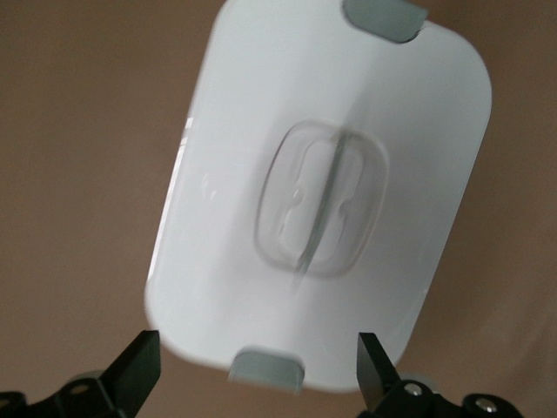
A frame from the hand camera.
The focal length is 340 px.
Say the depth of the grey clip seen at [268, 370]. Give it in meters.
Roughly 0.294 meters
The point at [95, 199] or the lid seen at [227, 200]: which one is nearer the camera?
The lid seen at [227, 200]
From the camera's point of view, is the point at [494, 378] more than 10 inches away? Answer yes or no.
Yes
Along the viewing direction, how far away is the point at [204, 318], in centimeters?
Roughly 28.6 centimeters
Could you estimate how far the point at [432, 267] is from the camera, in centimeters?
Roughly 29.5 centimeters
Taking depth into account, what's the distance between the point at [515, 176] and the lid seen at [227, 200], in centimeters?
Roughly 39.4 centimeters
